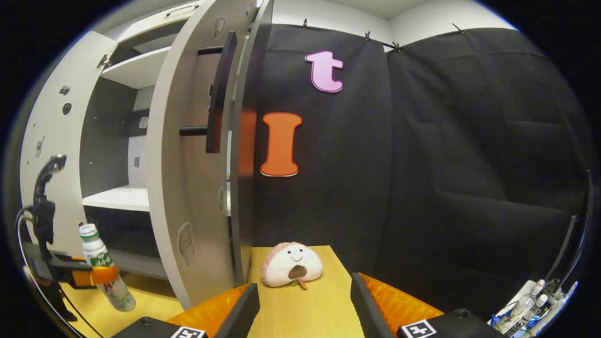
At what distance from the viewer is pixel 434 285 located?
2.038 ft

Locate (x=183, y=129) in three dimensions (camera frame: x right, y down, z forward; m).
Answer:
(-0.101, -0.043, 0.150)

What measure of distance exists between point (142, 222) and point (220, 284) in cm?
57.9

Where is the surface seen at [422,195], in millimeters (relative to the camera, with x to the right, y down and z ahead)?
(575, 122, 809)

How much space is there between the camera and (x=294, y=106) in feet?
2.945

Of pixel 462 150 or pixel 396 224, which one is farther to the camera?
pixel 396 224

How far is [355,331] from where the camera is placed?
1.059 ft

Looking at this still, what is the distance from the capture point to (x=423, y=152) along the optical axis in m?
0.831

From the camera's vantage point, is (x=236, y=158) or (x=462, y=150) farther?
(x=462, y=150)

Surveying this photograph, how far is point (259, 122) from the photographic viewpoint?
858mm

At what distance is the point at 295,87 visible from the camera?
0.901 m

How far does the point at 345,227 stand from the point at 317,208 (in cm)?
19.0

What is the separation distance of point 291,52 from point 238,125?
2.704ft

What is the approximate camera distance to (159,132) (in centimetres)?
11.7

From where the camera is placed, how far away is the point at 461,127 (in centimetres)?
65.8

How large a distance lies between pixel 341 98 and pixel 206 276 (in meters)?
0.994

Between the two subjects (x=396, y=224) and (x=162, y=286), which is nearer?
(x=162, y=286)

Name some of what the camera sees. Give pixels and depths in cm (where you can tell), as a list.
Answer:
- small plush toy [292, 265]: 56.1 cm
- bottle [97, 252]
